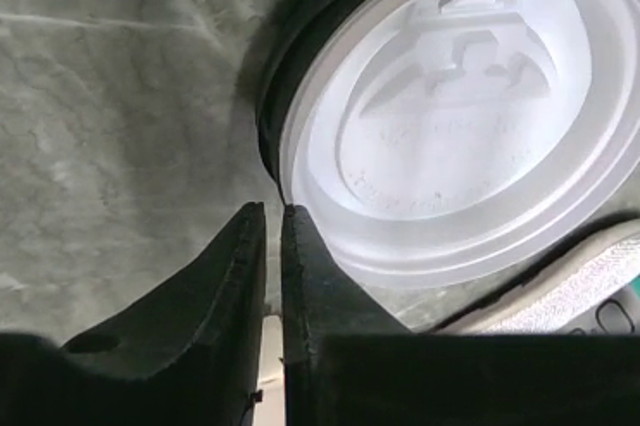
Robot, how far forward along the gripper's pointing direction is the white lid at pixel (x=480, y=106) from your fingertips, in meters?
The white lid at pixel (x=480, y=106) is 0.044 m ahead.
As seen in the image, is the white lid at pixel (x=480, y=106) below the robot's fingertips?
No.
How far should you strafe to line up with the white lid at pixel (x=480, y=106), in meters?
That's 0.055 m to the right.
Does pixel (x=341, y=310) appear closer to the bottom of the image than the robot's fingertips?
Yes.
